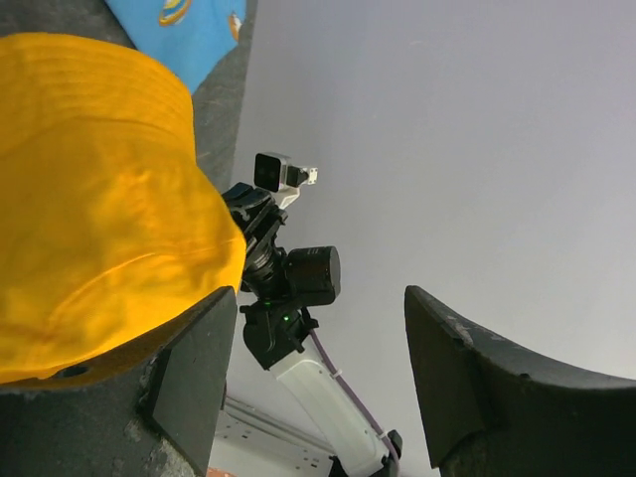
The distance between the lens and the spot at pixel (x=413, y=430) is 81.8 centimetres.
The distance between the lens and the spot at pixel (x=118, y=165) is 19.1 centimetres.
The distance between the lens and the spot at pixel (x=371, y=211) is 70.9 centimetres.
The distance between the lens and the spot at pixel (x=454, y=360) is 8.8 centimetres.
